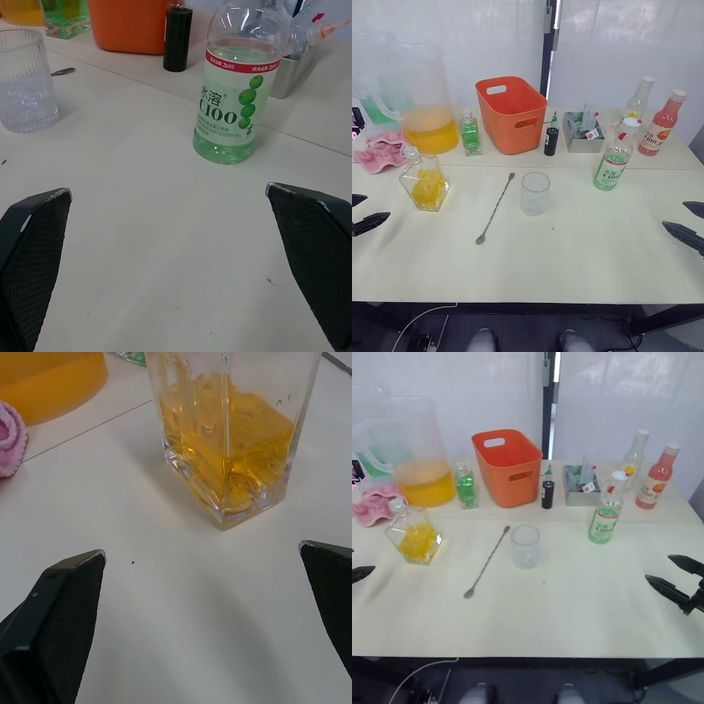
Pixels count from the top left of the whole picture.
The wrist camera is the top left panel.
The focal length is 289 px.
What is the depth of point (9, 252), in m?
0.061
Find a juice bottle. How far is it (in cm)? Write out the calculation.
Position in the image: (239, 87)
Edge pixels: (203, 75), (272, 85)
Size in pixels = √((272 - 203)² + (85 - 75)²) = 70 px
Real size ≈ 5.9 cm
Distance from the camera = focal length × real size / size in pixels = 289 × 5.9 / 70 = 24.4 cm
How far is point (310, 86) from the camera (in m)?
0.418
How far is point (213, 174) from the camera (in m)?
0.283
